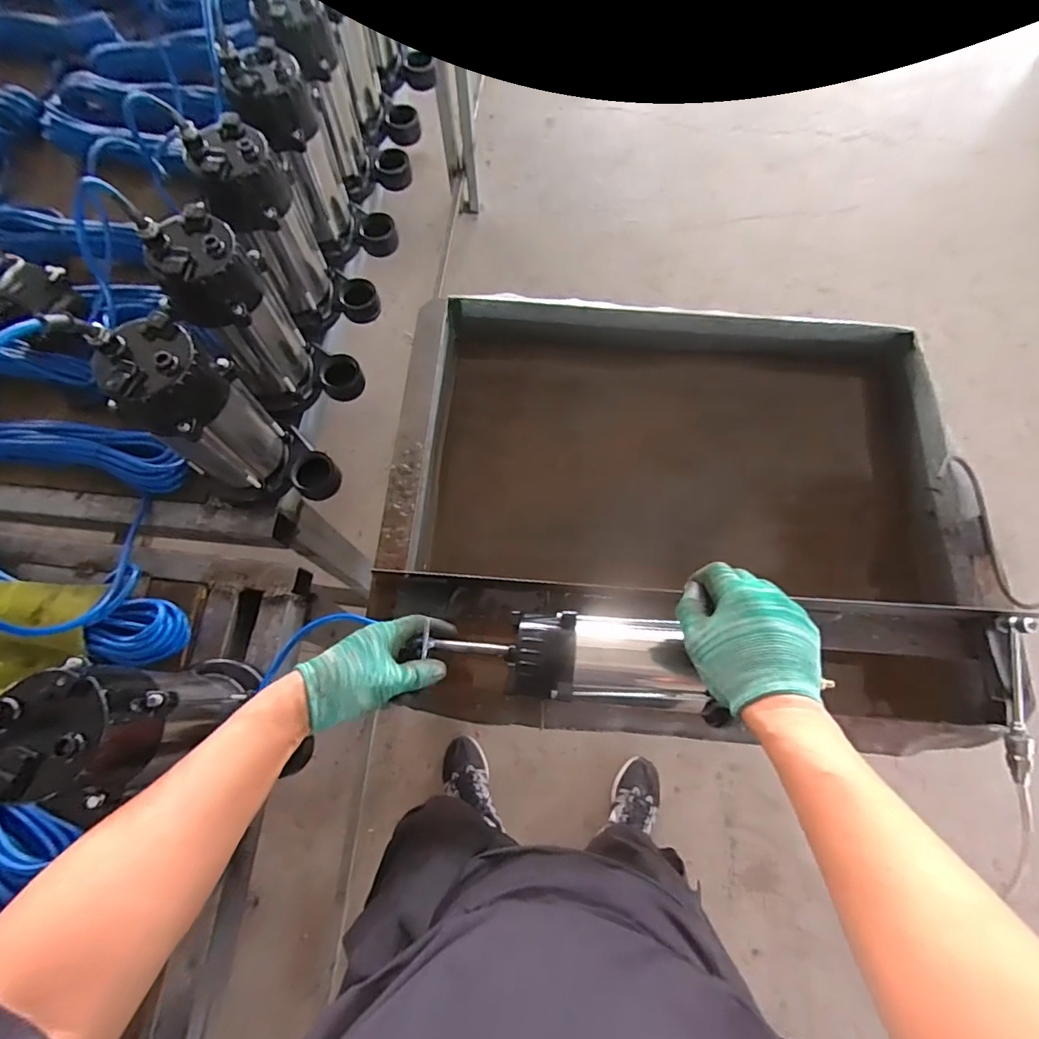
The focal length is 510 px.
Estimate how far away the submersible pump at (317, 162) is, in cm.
68.9
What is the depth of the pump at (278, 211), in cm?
64.4
